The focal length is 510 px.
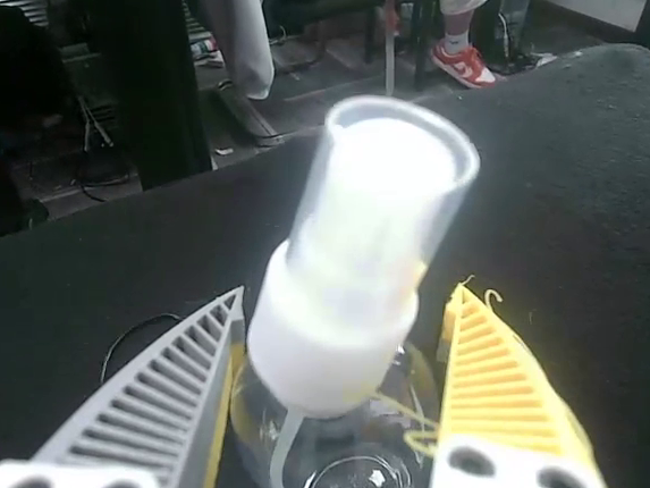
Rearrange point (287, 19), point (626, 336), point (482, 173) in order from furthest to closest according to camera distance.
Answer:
1. point (287, 19)
2. point (482, 173)
3. point (626, 336)

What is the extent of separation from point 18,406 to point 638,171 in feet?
1.114

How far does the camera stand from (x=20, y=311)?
248 millimetres

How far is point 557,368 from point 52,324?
22.2 cm

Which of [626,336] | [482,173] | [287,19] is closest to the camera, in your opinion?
[626,336]

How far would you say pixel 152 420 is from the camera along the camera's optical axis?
88 mm

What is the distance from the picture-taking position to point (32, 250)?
0.920 feet

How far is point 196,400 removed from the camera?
95 millimetres

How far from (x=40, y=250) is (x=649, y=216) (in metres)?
0.327

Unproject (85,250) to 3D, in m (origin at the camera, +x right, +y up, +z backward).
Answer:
(-0.131, -0.003, -0.279)

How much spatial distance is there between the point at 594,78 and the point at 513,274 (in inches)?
9.33

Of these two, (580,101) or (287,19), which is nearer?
(580,101)

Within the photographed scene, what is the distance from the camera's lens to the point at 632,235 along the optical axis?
0.869ft

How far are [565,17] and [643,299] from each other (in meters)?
2.167

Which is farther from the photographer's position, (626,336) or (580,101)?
(580,101)

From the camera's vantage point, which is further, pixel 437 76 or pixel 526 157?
pixel 437 76

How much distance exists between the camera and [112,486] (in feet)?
0.231

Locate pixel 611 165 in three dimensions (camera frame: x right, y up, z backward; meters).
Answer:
(0.171, 0.047, -0.313)

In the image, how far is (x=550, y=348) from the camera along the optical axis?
217mm

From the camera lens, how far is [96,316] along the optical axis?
244 mm

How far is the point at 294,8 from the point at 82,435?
4.911 ft

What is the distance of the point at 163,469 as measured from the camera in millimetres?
81

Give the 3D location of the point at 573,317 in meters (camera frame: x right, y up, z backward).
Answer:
(0.107, -0.031, -0.228)
